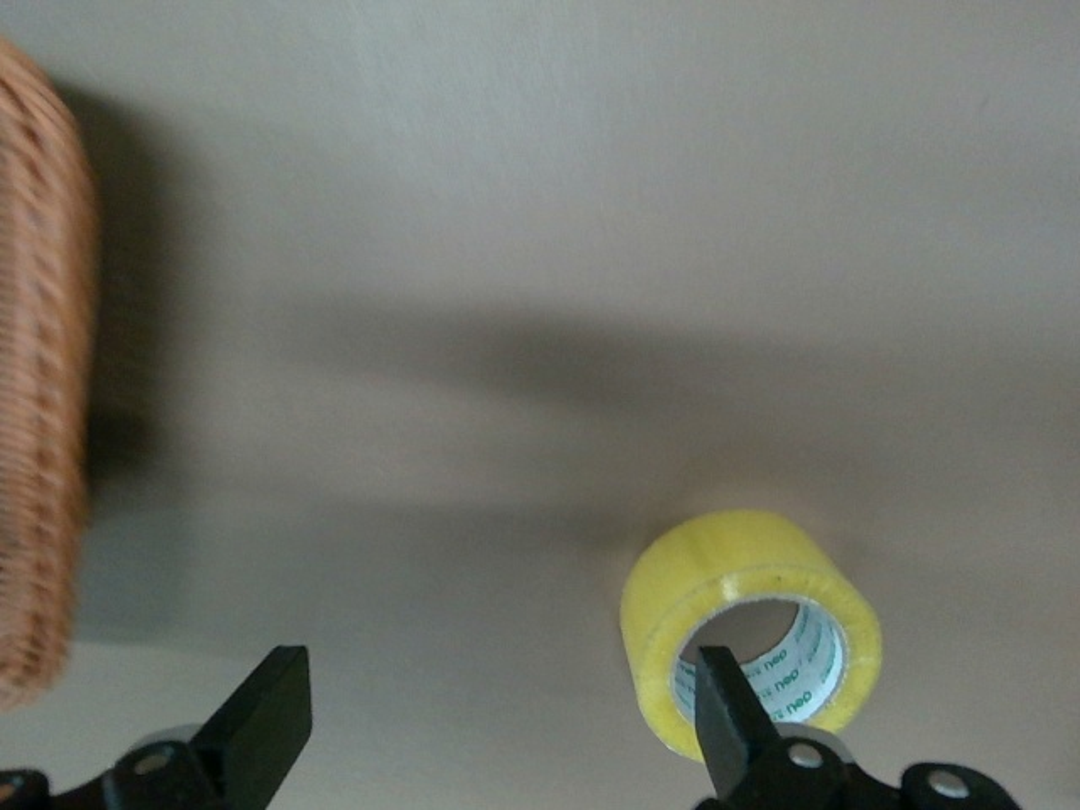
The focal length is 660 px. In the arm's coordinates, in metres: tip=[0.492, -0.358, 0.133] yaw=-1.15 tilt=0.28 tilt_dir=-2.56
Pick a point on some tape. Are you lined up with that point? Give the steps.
Tape: pixel (721, 561)
Going straight down, the gripper lands at: (507, 441)
Error right in the picture ~ 0.090 m
Error up in the picture ~ -0.042 m
Picture right, in the arm's axes = (cos(yaw), sin(yaw)) = (cos(-1.15), sin(-1.15)) = (0.408, -0.913)
Picture up, in the arm's axes = (-sin(yaw), cos(yaw)) = (0.913, 0.408)
Move = error right * picture right + error up * picture up = 0.090 * (0.408, -0.913) + (-0.042) * (0.913, 0.408) = (-0.002, -0.099) m
Goal = tip + move = (0.492, -0.358) + (-0.002, -0.099) = (0.490, -0.457) m
Distance to move = sqrt((-0.002)**2 + (-0.099)**2) = 0.099 m
Lined up (within 0.02 m)? 0.099 >= 0.02, so no
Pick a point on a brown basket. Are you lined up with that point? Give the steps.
Brown basket: pixel (46, 194)
Going straight down, the gripper lands at: (507, 441)
Error right in the picture ~ -0.132 m
Error up in the picture ~ 0.112 m
Picture right, in the arm's axes = (cos(yaw), sin(yaw)) = (cos(-1.15), sin(-1.15)) = (0.408, -0.913)
Picture up, in the arm's axes = (-sin(yaw), cos(yaw)) = (0.913, 0.408)
Move = error right * picture right + error up * picture up = -0.132 * (0.408, -0.913) + 0.112 * (0.913, 0.408) = (0.048, 0.166) m
Goal = tip + move = (0.492, -0.358) + (0.048, 0.166) = (0.540, -0.192) m
Distance to move = sqrt(0.048**2 + 0.166**2) = 0.173 m
Lined up (within 0.02 m)? 0.173 >= 0.02, so no
